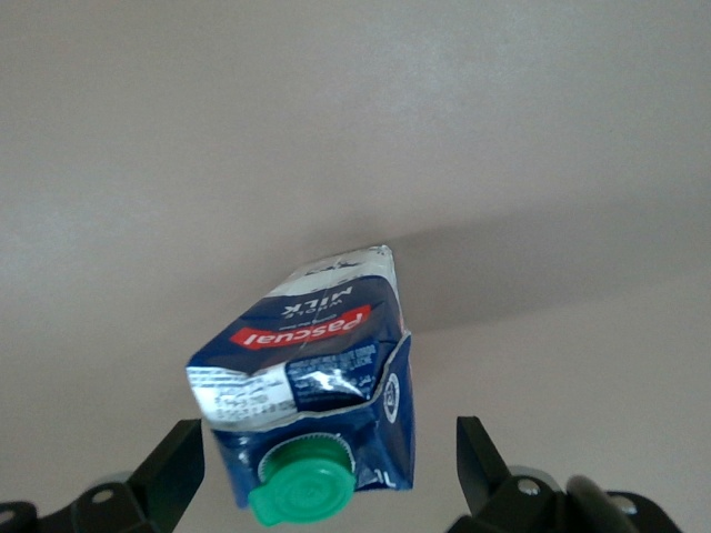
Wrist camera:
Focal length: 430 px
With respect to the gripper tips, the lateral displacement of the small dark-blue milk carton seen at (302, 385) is 8 mm left.
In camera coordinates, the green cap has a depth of 143 mm.
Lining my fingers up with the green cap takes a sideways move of 6 mm left.
